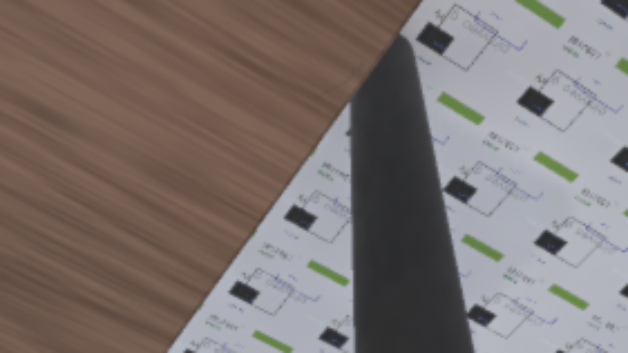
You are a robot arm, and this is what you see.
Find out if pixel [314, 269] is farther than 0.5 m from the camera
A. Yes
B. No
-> A.
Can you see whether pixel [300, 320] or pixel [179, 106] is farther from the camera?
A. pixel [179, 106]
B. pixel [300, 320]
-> B.
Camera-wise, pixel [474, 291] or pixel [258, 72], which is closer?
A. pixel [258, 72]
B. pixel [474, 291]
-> A.
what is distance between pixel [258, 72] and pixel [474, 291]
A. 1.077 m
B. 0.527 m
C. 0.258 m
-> A.
